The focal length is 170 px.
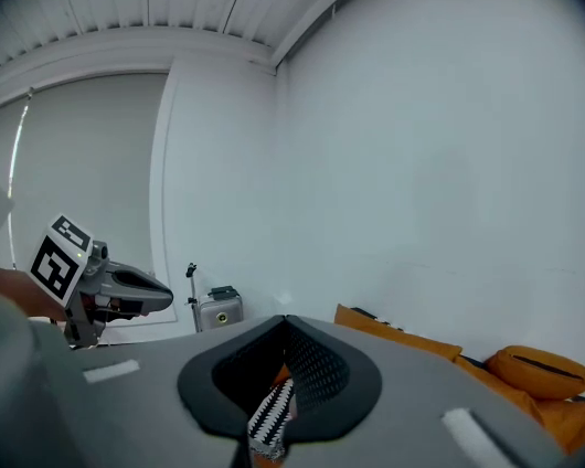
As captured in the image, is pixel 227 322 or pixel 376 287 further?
pixel 227 322

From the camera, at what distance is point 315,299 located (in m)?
1.15

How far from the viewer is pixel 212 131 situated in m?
1.23

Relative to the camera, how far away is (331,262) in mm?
1019

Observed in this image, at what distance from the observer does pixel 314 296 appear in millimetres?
1153

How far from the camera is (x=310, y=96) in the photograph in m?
1.10

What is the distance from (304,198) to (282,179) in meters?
0.37

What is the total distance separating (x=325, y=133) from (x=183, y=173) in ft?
3.63

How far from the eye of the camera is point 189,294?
1.22 m

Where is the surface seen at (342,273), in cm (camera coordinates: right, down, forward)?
(29.6, 22.9, 94.4)

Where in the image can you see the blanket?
(268, 415)

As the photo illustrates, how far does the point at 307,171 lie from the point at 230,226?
76.6cm

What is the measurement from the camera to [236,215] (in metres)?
1.37

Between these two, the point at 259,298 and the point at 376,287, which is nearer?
the point at 376,287

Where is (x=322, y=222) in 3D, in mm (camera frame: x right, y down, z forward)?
(197, -76, 1075)

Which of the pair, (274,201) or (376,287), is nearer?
(376,287)

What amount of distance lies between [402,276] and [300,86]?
64.08 inches

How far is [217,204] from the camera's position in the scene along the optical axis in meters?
1.30
